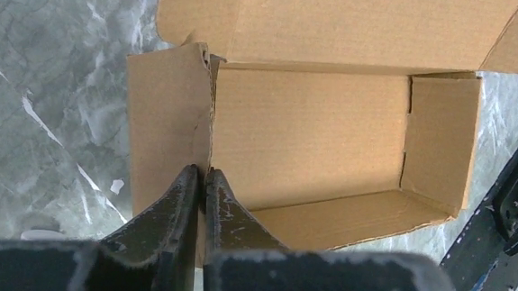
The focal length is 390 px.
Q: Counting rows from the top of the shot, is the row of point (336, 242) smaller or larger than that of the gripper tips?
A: Larger.
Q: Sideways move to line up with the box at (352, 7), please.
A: Right 0.067 m.
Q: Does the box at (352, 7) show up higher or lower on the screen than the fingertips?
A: Higher.
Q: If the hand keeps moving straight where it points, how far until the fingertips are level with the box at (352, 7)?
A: 0.079 m.
